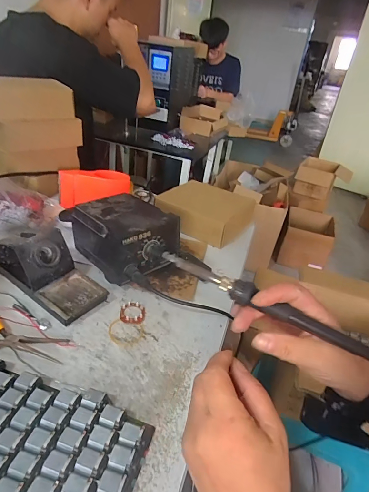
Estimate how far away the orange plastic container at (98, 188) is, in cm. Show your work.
Endpoints: (58, 189), (131, 187)
Physical size ≈ 15.2 cm
Size in the image = √((131 - 58)² + (189 - 187)²) = 73 px
Focal length ≈ 310 px
Distance = focal length · physical size / size in the image = 310 · 15.2 / 73 = 64.5 cm
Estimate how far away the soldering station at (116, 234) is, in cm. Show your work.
Endpoints: (73, 239), (179, 239)
Physical size ≈ 16.9 cm
Size in the image = 179 - 73 = 106 px
Distance = focal length · physical size / size in the image = 310 · 16.9 / 106 = 49.4 cm
